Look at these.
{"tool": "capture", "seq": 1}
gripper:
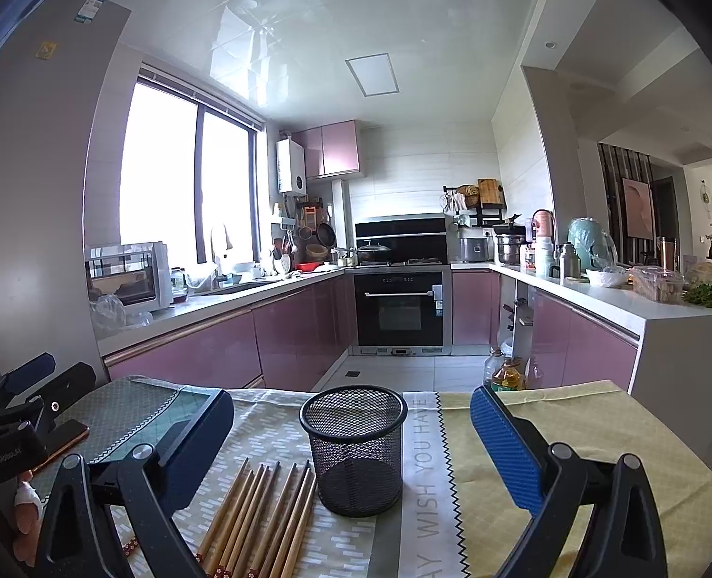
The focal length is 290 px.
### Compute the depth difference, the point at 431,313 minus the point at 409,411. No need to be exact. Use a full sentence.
Relative to the camera, the point at 431,313 is deeper than the point at 409,411 by 202 cm.

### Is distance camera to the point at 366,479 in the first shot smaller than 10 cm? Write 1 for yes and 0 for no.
0

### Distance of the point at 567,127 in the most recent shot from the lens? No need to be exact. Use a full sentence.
The depth of the point at 567,127 in the most recent shot is 131 cm.

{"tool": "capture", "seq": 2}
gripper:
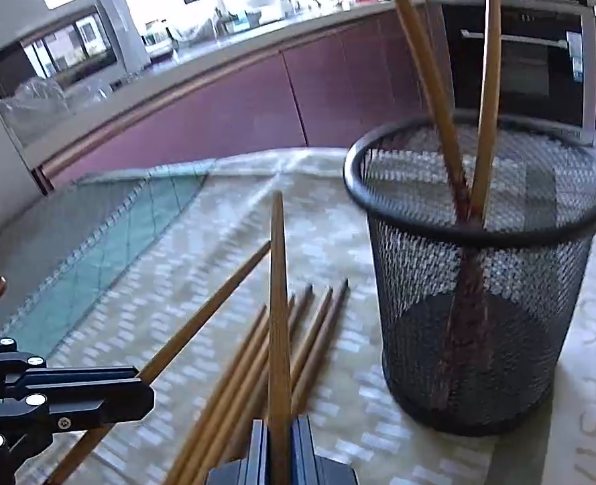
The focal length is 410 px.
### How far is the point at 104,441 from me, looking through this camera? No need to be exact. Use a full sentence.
Measured from the camera, the point at 104,441 is 17 cm away.

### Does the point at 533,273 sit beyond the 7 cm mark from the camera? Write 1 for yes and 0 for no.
1

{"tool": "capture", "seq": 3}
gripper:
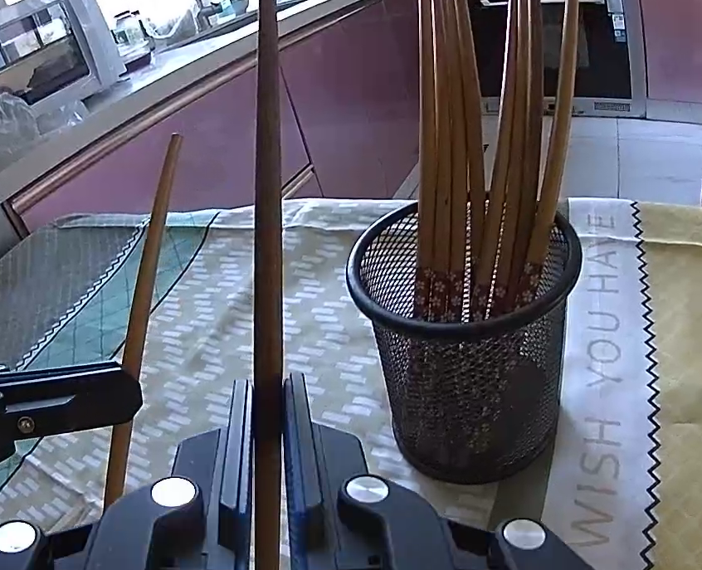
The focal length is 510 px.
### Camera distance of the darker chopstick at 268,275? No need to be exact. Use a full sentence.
Relative to the camera, the darker chopstick at 268,275 sits at a depth of 11 cm.

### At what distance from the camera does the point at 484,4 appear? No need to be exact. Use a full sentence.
The z-distance from the camera to the point at 484,4 is 199 cm.

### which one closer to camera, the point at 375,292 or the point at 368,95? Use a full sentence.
Of the point at 375,292 and the point at 368,95, nearest the camera position is the point at 375,292.

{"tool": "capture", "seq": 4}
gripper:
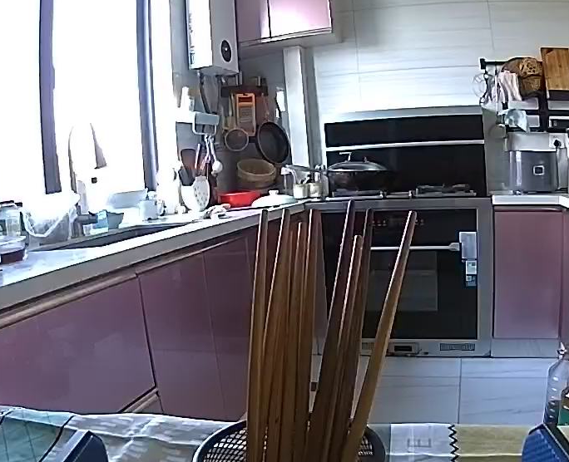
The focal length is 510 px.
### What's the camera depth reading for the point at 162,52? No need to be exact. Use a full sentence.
Measured from the camera, the point at 162,52 is 244 cm away.

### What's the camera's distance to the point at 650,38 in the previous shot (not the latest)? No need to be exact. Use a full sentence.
The point at 650,38 in the previous shot (not the latest) sits 175 cm from the camera.

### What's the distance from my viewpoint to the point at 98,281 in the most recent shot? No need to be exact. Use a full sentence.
From the lens, the point at 98,281 in the most recent shot is about 109 cm away.

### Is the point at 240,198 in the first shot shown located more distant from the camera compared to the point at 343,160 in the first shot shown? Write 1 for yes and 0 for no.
0

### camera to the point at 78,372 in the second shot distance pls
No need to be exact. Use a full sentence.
The picture puts the point at 78,372 in the second shot at a depth of 14 cm.

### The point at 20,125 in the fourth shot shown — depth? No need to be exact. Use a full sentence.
Seen from the camera, the point at 20,125 in the fourth shot shown lies at a depth of 168 cm.

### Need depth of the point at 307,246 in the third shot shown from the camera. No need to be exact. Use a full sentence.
Measured from the camera, the point at 307,246 in the third shot shown is 38 cm away.

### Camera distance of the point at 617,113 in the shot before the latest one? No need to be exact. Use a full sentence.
The point at 617,113 in the shot before the latest one sits 204 cm from the camera.

